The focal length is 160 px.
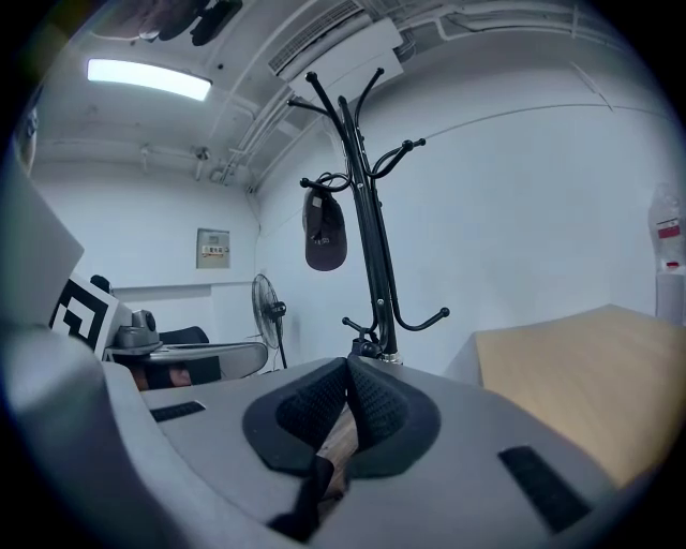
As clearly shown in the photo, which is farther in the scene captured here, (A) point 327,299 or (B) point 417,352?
(A) point 327,299

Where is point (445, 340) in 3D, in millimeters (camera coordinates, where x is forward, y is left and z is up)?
(974, -667, -417)

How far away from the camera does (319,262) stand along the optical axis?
0.474m

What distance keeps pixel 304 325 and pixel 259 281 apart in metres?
0.718

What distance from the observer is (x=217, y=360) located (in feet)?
0.324

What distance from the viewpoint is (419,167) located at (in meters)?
1.006

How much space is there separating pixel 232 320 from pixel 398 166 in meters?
2.728

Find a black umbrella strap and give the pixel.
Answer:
(313, 477)

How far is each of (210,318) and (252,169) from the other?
232.7 cm

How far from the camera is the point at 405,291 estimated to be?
1129 millimetres

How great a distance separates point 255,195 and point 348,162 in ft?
9.768

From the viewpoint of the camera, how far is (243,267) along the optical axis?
226.9 cm

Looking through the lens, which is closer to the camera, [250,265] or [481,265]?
[481,265]

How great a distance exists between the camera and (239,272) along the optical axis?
7.229ft

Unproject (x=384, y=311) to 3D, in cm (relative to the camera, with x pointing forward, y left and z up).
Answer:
(30.3, -7.0, -6.1)

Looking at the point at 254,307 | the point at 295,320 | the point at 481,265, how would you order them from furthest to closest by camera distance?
the point at 295,320, the point at 254,307, the point at 481,265

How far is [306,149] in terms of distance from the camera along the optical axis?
173.7 centimetres

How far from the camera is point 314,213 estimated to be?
0.496 meters
